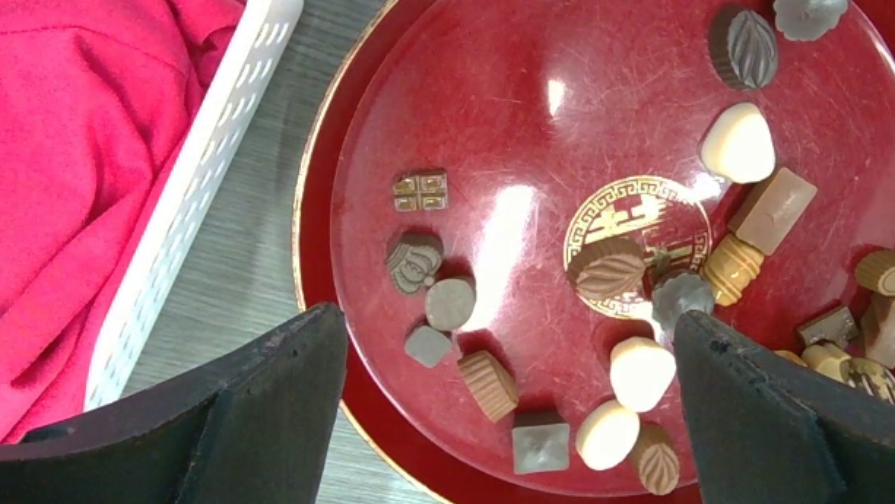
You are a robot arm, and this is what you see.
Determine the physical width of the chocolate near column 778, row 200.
2.4 cm.
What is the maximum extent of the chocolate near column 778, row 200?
3.5 cm.
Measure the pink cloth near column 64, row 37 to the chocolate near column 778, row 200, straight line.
27.0 cm.
